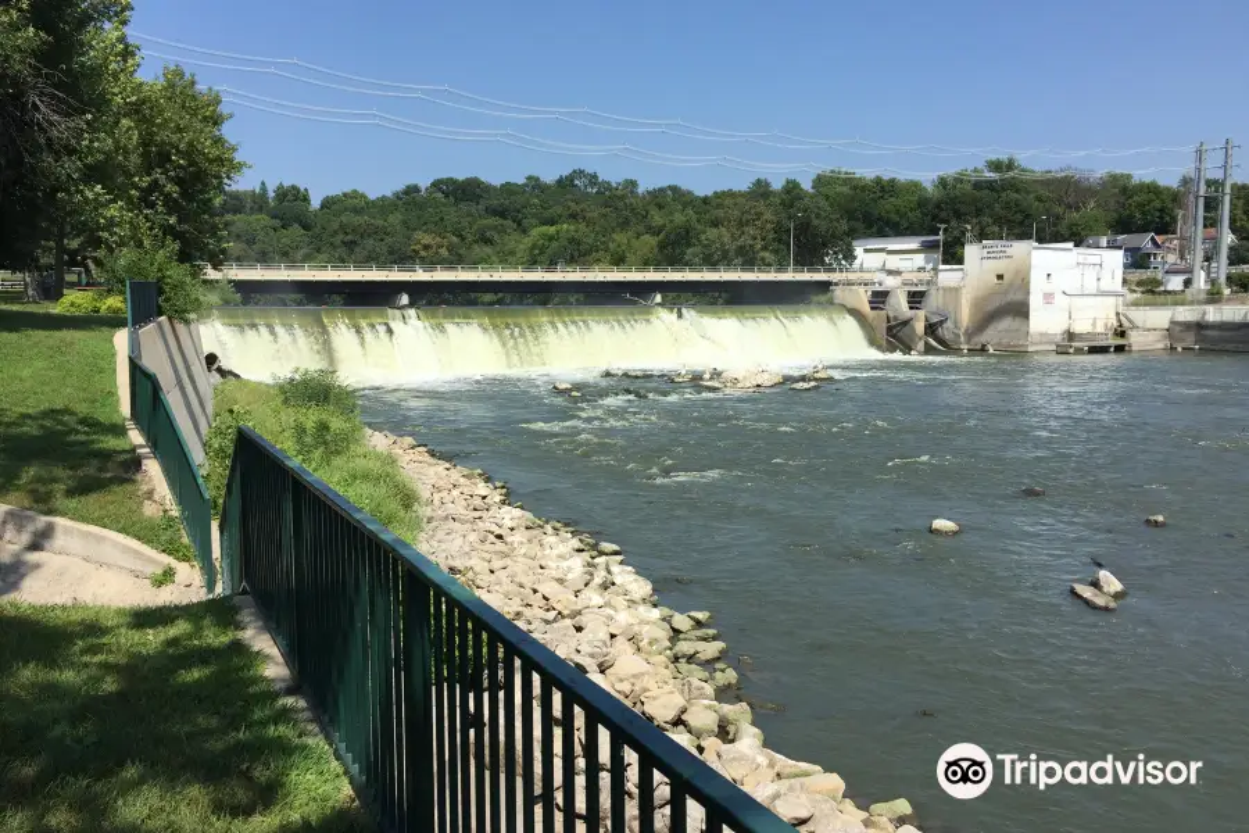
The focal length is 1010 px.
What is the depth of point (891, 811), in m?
7.371
